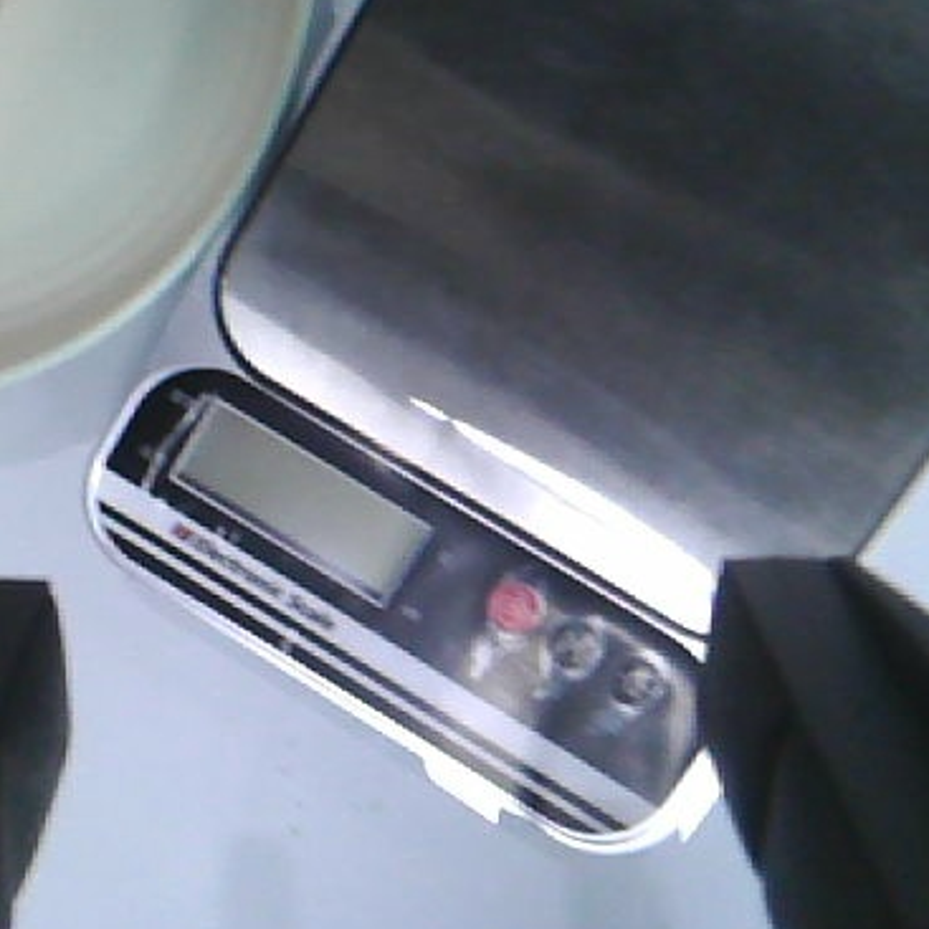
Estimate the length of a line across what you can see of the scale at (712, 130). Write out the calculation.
Actual size: about 13.4 cm
Edge pixels: (307, 108), (924, 457)
Apparent size = sqrt((924 - 307)^2 + (457 - 108)^2) = 709 px
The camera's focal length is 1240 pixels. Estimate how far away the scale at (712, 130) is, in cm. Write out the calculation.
Distance = focal length * actual size / apparent size = 1240 * 13.4 / 709 = 23.4 cm
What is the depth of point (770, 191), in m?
0.233
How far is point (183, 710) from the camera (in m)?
0.301
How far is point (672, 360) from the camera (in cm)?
23.9
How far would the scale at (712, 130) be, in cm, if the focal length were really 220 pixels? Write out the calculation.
Distance = focal length * actual size / apparent size = 220 * 13.4 / 709 = 4.2 cm
